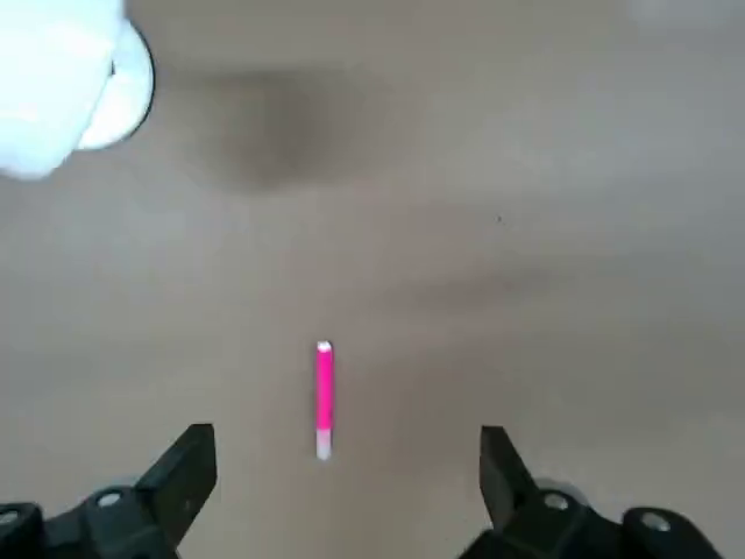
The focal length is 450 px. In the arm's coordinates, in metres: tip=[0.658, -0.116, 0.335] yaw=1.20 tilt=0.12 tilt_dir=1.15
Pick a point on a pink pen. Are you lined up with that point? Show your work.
Pink pen: at (324, 397)
Spot straight below the gripper: (335, 292)
Error right in the picture ≈ -0.016 m
Error up in the picture ≈ -0.114 m
Picture right, in the arm's axes = (cos(yaw), sin(yaw)) = (cos(1.20), sin(1.20)) = (0.362, 0.932)
Picture up, in the arm's axes = (-sin(yaw), cos(yaw)) = (-0.932, 0.362)
Move = error right × picture right + error up × picture up = -0.016 × (0.362, 0.932) + (-0.114) × (-0.932, 0.362) = (0.100, -0.056) m
New position = tip + move = (0.658, -0.116) + (0.100, -0.056) = (0.758, -0.172) m
Length of the move = √(0.100² + (-0.056)²) = 0.115 m
Lined up (within 0.02 m)? 0.115 ≥ 0.02, so no
